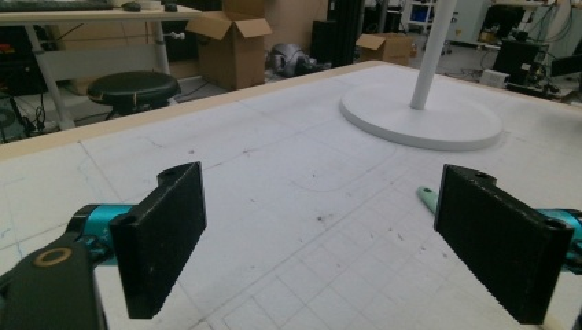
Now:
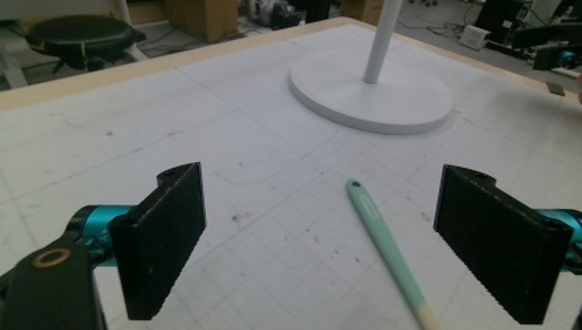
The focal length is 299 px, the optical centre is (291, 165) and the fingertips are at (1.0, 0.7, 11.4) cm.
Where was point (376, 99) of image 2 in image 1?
[427, 122]
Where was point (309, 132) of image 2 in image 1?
[371, 150]
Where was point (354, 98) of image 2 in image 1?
[406, 121]
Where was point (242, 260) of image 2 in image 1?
[335, 253]
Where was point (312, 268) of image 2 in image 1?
[403, 261]
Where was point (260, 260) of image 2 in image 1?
[352, 254]
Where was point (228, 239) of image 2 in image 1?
[318, 236]
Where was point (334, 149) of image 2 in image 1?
[397, 163]
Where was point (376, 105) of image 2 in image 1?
[428, 126]
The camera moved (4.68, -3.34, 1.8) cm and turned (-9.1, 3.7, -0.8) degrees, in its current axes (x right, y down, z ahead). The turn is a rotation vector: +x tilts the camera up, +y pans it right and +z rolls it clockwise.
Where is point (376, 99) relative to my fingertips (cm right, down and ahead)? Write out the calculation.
In image 1: (427, 122)
Lens distortion: small
Corrected for the turn = (427, 122) rotated by (9.1, -3.7, 0.8) degrees = (410, 76)
Parallax in x = 410 - 376 = 34 px
Pixels from centre = 410 - 291 = 119 px
Depth = (focal length * move right - pixels from centre * move ahead) / parallax = (299 * 4.68 - 119 * 1.8) / 34 = (1399.32 - 214.2) / 34 = 1185.12 / 34 = 34.9 cm
Right of the camera: about 10.1 cm
Down from the camera: about -7.7 cm
From the fingertips = (right, down, depth) - fingertips = (10.1, -7.7, 34.9) - (1.0, 0.7, 11.4) = (9.1, -8.4, 23.5) cm
If I closed now, would that point be between the fingertips? no
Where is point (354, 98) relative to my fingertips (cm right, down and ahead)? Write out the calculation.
In image 1: (406, 121)
Lens distortion: small
Corrected for the turn = (406, 121) rotated by (9.1, -3.7, 0.8) degrees = (389, 74)
Parallax in x = 389 - 354 = 35 px
Pixels from centre = 389 - 291 = 98 px
Depth = (focal length * move right - pixels from centre * move ahead) / parallax = (299 * 4.68 - 98 * 1.8) / 35 = (1399.32 - 176.4) / 35 = 1222.92 / 35 = 34.9 cm
Right of the camera = (x - centre x) * depth / focal length = (354 - 291) * 34.9 / 299 = 7.4 cm
Down from the camera = (y - centre y) * depth / focal length = (98 - 165) * 34.9 / 299 = -7.8 cm
From the fingertips = (right, down, depth) - fingertips = (7.4, -7.8, 34.9) - (1.0, 0.7, 11.4) = (6.4, -8.5, 23.5) cm
If I closed now, would that point be between the fingertips? no
